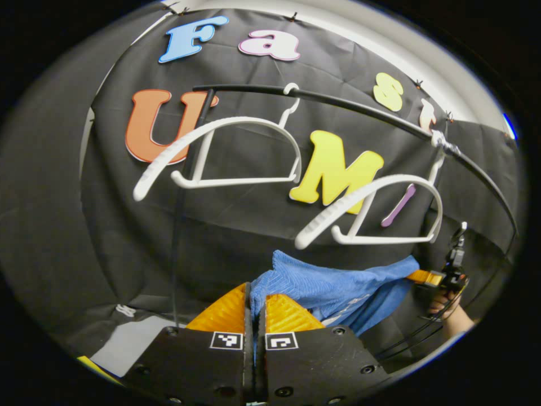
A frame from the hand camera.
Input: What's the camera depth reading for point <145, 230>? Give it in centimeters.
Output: 57.8
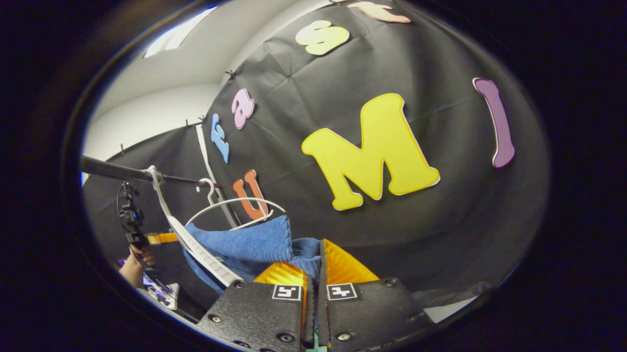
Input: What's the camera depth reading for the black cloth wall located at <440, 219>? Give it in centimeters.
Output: 31.2
